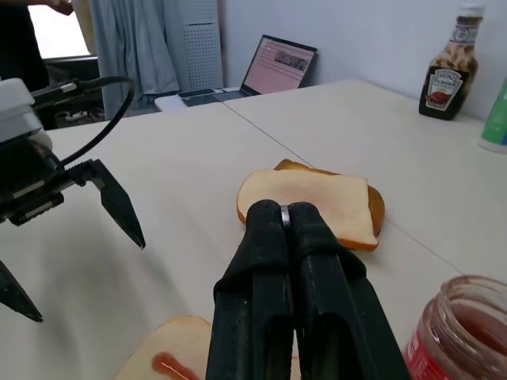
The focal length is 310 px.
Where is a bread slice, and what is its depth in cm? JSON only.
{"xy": [344, 202], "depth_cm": 31.1}
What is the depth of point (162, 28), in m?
1.23
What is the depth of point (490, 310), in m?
0.15
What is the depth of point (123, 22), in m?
1.15
